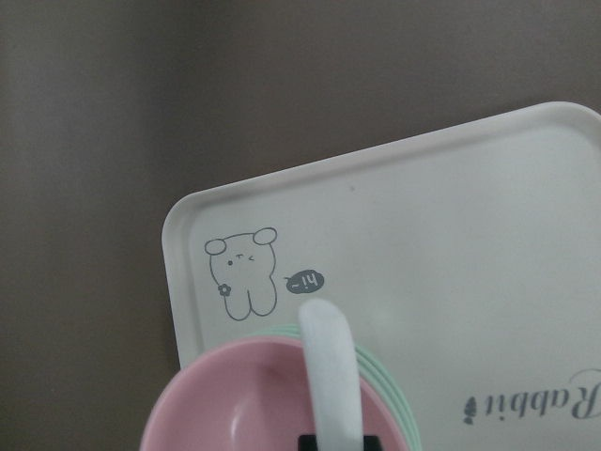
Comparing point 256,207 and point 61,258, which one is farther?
point 61,258

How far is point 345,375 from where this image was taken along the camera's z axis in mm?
147

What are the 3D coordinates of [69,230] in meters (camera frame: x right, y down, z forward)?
(-0.203, 0.006, 0.378)

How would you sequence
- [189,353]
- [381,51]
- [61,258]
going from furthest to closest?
[61,258]
[189,353]
[381,51]

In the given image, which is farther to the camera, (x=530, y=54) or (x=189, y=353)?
(x=189, y=353)

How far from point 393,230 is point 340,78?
11.5 centimetres

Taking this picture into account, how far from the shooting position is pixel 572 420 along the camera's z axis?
252 mm

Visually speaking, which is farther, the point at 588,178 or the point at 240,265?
the point at 240,265

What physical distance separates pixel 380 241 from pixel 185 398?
15.4cm

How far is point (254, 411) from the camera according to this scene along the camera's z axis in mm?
246

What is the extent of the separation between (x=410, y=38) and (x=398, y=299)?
0.581 ft

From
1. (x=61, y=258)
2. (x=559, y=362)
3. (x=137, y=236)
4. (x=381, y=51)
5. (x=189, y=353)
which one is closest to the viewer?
(x=559, y=362)

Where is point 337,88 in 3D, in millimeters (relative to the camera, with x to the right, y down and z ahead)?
(26, -96, 310)

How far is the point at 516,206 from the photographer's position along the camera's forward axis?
0.881 ft

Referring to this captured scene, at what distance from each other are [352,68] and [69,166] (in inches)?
10.20

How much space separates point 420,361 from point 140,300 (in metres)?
0.220

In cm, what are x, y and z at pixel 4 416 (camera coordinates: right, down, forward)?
(-26.9, 17.4, 38.9)

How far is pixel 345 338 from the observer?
0.498 ft

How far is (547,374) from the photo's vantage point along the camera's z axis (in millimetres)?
258

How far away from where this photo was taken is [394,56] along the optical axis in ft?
0.979

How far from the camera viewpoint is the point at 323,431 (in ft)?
0.468

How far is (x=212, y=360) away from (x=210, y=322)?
11.0 cm

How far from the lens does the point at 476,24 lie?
0.283 m
